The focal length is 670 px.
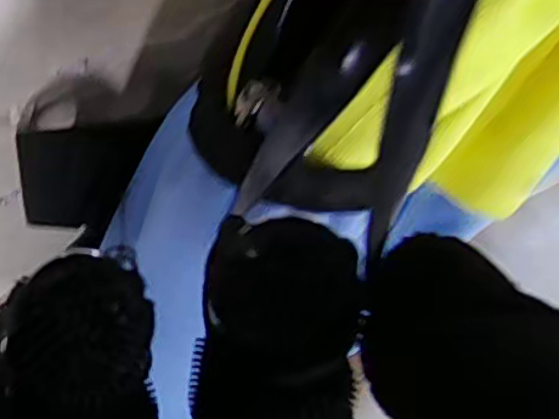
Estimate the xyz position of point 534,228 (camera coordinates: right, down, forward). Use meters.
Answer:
(0.339, 0.030, 1.029)

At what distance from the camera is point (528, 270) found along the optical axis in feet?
3.219

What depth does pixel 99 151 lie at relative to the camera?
19.8 centimetres

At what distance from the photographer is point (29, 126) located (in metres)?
0.179

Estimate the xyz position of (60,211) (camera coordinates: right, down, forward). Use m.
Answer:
(-0.071, 0.000, 0.207)

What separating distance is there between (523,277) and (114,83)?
0.866 metres

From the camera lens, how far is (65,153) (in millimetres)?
191

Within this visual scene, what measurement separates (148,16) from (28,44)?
36 mm

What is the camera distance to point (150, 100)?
208 millimetres

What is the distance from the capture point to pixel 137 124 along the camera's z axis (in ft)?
0.692

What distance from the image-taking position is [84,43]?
17.1 cm

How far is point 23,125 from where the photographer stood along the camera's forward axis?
0.581 feet

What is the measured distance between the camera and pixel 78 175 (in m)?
0.200

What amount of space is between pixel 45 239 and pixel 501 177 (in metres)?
0.147

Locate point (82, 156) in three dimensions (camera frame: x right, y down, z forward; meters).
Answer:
(-0.060, -0.017, 0.196)

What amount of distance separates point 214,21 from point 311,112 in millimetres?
76
